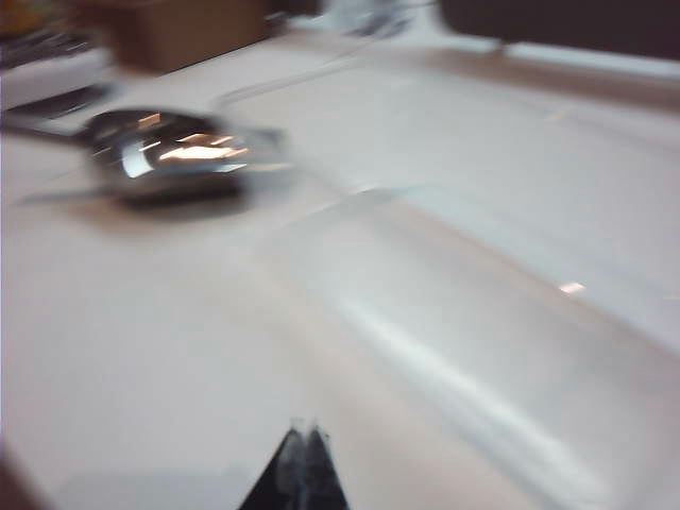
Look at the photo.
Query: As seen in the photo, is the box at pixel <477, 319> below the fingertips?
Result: No.
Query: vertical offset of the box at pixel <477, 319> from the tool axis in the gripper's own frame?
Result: Shift 6.6 centimeters down.
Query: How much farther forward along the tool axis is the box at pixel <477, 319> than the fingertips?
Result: That'd be 15.9 centimeters.
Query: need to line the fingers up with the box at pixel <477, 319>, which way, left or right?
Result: For the box at pixel <477, 319>, it's right.
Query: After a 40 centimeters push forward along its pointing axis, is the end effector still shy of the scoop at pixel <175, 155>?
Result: no
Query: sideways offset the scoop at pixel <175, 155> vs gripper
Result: Maybe 12.5 centimeters to the left.
